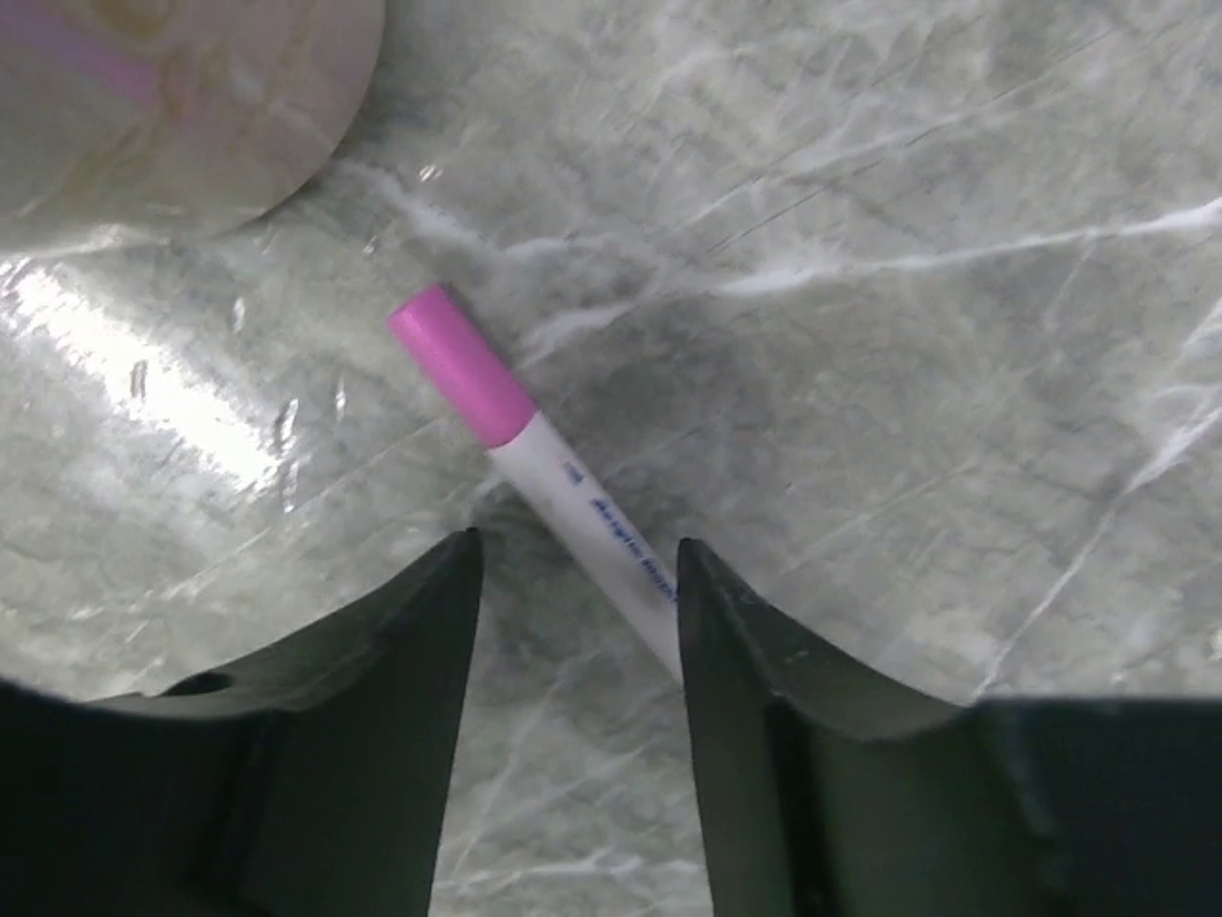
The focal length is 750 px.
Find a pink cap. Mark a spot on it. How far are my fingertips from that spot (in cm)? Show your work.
Where the fingertips would meet: at (578, 552), depth ≈ 14.9 cm
Pink cap: at (430, 325), depth ≈ 13.3 cm
Ahead = object depth - fingertip depth = 13.3 - 14.9 = -1.6 cm
Right of the fingertips ≈ -2.6 cm
Down from the fingertips ≈ -4.2 cm
Distance = √(ahead² + right² + down²) = √((-1.6)² + (-2.6)² + (-4.2)²) = 5.2 cm
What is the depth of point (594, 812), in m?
0.177
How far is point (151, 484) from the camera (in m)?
0.141
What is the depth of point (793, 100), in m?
0.138
